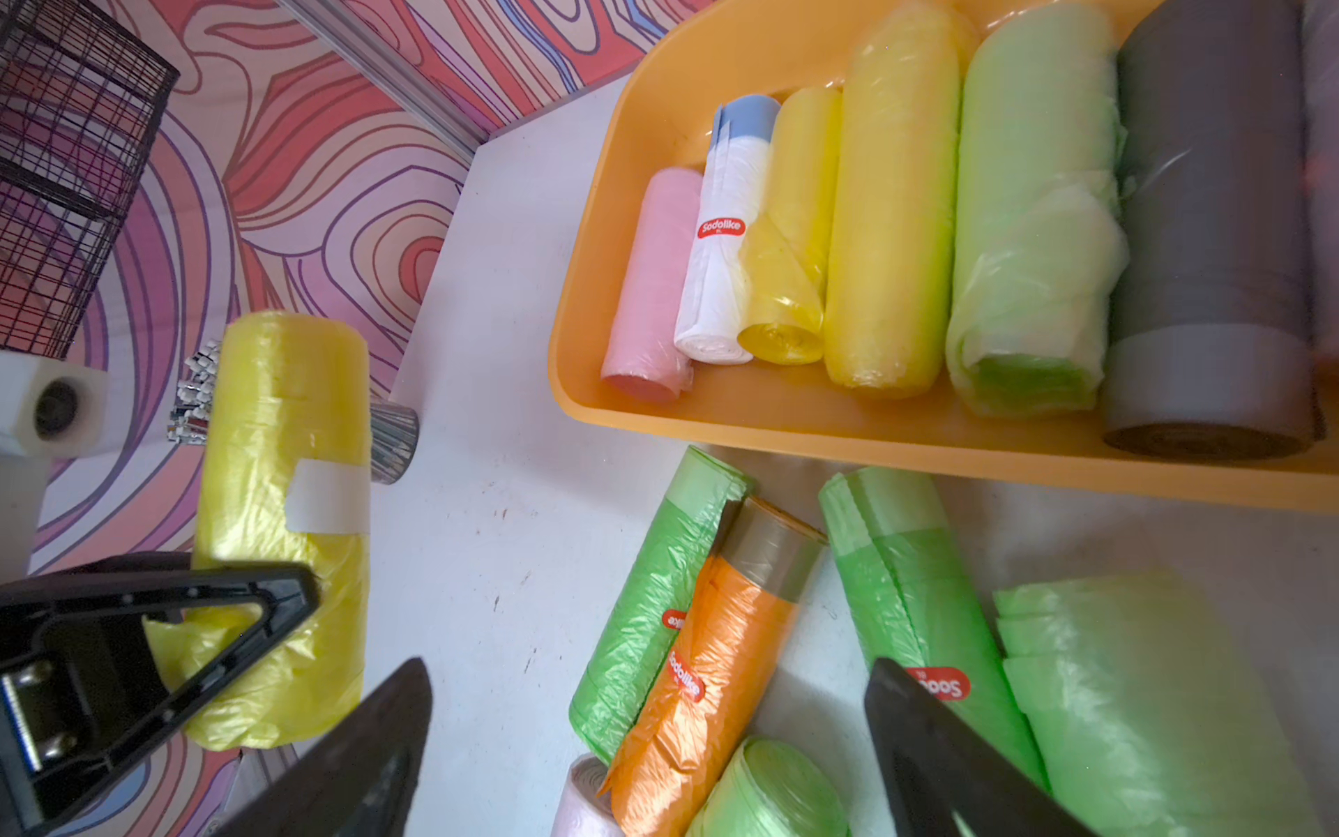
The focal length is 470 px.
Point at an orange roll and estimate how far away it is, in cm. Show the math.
Location: (671, 759)
Edges: (669, 656), (760, 699)
Span in the image = √((760 - 669)² + (699 - 656)²) = 101 px
Real span ≈ 4.3 cm
Depth = focal length · real span / span in the image = 470 · 4.3 / 101 = 20.0 cm
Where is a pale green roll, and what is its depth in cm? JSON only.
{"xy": [1043, 254], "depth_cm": 15.6}
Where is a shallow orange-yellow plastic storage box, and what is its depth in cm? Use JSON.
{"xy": [774, 47], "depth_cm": 28.5}
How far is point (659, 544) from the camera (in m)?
0.244
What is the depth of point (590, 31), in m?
0.477
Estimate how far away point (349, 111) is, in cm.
58.1
